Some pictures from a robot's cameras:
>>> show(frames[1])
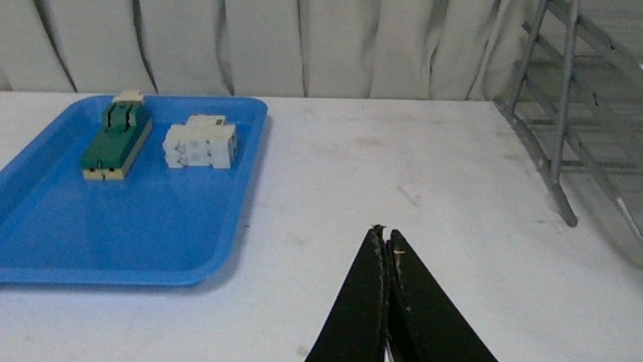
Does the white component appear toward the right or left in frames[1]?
Left.
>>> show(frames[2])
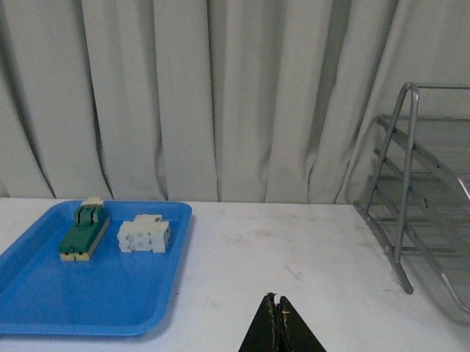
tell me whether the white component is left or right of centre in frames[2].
Left.
